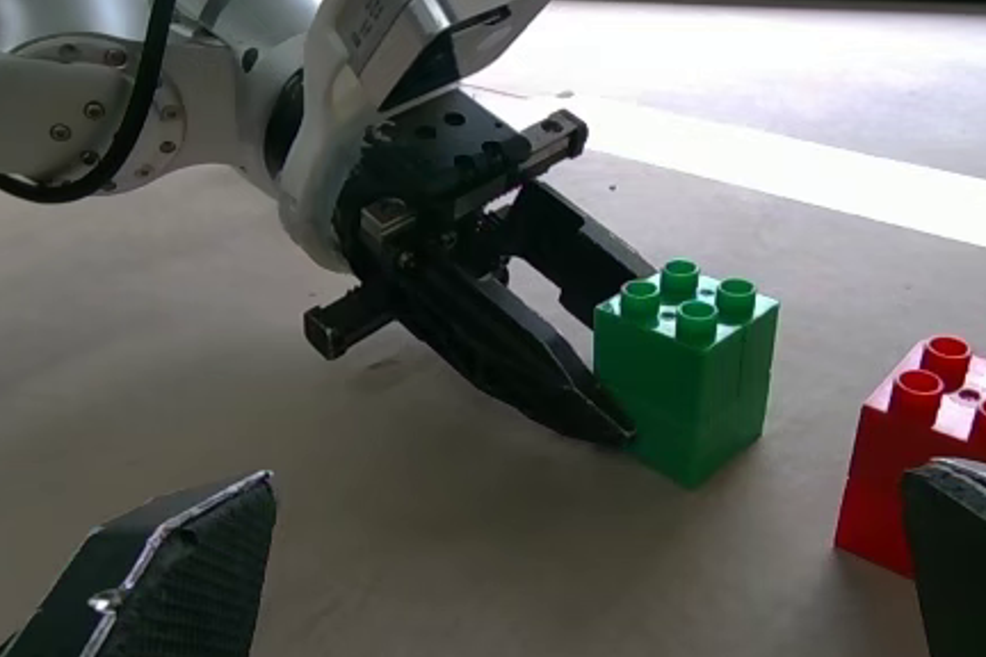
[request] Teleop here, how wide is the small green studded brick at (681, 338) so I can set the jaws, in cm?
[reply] 4.4 cm wide.
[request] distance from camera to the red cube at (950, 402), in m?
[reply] Roughly 0.181 m.
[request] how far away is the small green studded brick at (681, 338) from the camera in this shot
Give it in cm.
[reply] Maybe 20.2 cm.
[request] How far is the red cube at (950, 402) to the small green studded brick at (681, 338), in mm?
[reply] They're about 56 mm apart.
